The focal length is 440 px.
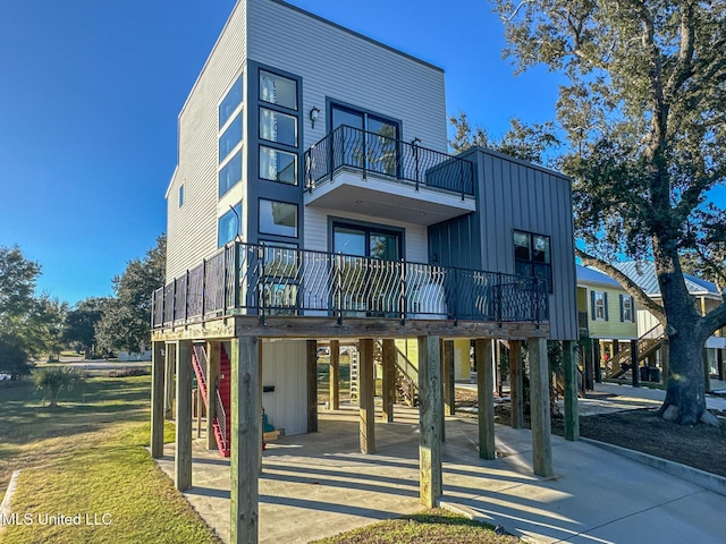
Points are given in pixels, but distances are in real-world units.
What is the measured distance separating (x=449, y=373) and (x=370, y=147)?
7694 mm

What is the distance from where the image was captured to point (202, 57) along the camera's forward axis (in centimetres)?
1382

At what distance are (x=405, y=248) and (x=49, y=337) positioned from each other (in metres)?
28.6

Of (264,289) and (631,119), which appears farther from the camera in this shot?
(631,119)

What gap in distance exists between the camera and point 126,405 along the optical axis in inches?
648

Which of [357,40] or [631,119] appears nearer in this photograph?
[357,40]

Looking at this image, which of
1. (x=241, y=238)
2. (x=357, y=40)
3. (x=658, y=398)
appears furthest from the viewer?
(x=658, y=398)

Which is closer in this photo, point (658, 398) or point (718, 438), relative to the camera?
point (718, 438)

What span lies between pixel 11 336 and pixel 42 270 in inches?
221

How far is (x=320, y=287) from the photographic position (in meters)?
9.11

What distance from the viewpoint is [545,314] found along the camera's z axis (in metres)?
9.84

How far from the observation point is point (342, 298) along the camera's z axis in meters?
6.21

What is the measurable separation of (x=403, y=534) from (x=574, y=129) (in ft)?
55.4

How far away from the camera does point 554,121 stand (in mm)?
18344

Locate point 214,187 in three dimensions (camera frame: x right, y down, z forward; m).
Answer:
(-3.74, -2.13, 11.12)

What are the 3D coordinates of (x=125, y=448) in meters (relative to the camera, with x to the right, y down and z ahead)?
(-5.34, 3.96, 9.90)

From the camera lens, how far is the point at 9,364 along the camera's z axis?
25.4 metres

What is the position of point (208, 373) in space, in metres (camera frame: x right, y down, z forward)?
(-3.41, 2.23, 9.70)

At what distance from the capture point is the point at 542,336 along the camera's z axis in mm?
8547

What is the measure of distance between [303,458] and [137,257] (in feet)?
109

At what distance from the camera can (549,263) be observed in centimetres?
1138

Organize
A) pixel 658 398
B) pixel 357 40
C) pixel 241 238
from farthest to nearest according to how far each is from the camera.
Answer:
pixel 658 398, pixel 357 40, pixel 241 238

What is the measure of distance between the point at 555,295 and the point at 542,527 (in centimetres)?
656
